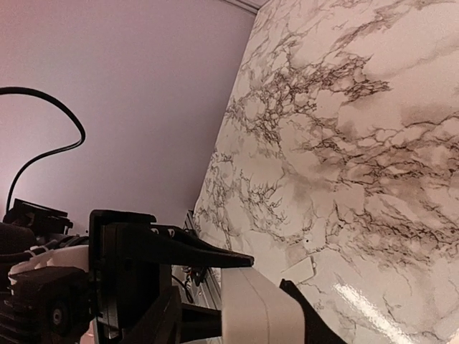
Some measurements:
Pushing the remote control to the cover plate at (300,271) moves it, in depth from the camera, farther
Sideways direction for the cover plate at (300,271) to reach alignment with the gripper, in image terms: left.
